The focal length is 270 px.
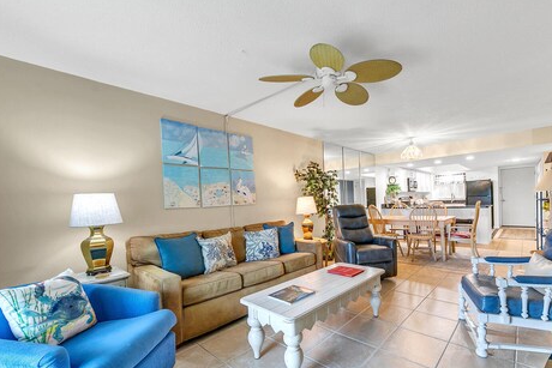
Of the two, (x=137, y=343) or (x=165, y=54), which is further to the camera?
(x=165, y=54)

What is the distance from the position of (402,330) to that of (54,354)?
2.23m

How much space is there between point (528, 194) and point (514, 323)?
8.10 m

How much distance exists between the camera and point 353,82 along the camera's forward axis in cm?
208

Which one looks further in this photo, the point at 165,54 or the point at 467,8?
the point at 165,54

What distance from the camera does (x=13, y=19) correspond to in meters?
2.06

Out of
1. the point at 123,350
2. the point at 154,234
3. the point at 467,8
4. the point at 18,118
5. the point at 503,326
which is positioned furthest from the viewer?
the point at 154,234

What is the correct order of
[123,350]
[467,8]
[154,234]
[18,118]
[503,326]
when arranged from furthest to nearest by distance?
1. [154,234]
2. [18,118]
3. [503,326]
4. [467,8]
5. [123,350]

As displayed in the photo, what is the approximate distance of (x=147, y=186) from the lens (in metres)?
3.07

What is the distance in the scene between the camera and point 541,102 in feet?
9.91

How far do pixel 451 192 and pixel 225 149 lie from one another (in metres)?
8.10

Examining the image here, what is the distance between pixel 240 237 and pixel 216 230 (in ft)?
0.98

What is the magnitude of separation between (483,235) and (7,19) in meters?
6.97

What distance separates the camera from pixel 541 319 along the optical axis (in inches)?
56.2

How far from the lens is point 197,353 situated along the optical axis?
2079 millimetres

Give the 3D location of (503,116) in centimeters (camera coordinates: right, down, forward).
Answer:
(335, -97, 358)

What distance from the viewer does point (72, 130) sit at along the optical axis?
2723 mm

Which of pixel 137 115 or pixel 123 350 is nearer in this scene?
pixel 123 350

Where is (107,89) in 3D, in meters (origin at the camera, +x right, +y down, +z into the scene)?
(-1.57, -0.87, 2.95)

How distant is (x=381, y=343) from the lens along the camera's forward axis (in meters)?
1.88

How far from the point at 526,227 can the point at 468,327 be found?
7842 millimetres

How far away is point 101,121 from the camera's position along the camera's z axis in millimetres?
2887

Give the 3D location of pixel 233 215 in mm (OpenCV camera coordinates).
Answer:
(-529, 457, 3727)
